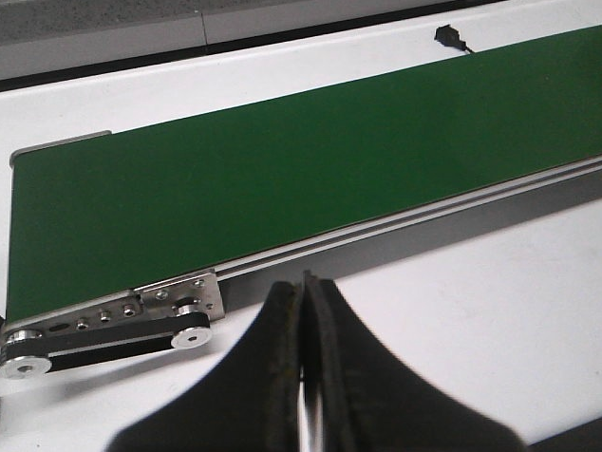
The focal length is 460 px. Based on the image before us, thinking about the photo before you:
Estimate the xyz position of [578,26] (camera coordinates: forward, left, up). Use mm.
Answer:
(592, -357, 257)

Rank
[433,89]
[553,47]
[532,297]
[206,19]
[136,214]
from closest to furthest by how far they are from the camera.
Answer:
[136,214], [532,297], [433,89], [553,47], [206,19]

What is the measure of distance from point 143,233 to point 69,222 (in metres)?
0.06

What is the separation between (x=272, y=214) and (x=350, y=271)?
92mm

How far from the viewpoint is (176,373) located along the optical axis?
0.34m

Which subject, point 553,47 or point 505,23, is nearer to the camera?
point 553,47

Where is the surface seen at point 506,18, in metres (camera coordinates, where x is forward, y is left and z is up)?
(0.601, -0.268, 0.270)

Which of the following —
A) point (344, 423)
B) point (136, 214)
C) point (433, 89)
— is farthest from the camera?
point (433, 89)

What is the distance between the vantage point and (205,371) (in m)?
0.34

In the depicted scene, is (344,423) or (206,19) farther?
(206,19)

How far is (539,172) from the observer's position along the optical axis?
356 millimetres

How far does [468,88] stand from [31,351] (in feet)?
1.27

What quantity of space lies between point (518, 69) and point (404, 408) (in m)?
0.44

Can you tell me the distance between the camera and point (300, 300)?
0.371ft

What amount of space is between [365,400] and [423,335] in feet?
0.99

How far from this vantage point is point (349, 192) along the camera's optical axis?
0.35 meters

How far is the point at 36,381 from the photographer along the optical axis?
1.109 ft

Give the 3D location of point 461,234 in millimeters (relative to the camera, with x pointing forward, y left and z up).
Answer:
(405, -139, -7)

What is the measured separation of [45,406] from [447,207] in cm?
31.9

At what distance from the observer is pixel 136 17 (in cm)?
49.7

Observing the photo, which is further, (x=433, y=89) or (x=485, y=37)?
(x=485, y=37)

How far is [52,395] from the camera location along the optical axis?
332 mm

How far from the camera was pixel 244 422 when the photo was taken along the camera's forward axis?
2.43 inches
